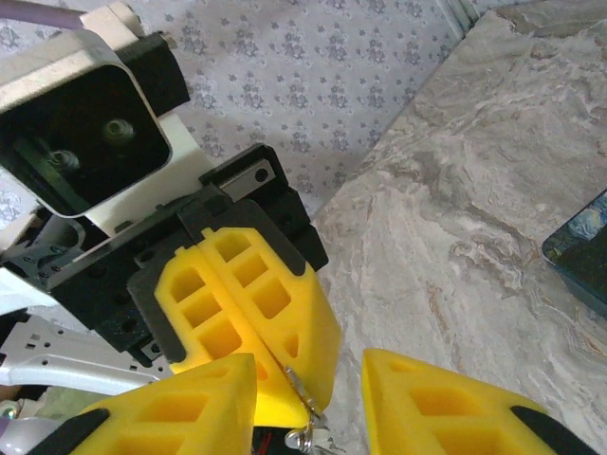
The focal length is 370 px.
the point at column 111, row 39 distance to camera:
11.7 centimetres
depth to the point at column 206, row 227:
13.2 centimetres
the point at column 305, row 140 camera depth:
74.1 centimetres
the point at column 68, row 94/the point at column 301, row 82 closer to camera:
the point at column 68, row 94
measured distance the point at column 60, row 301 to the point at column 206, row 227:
5.8 centimetres
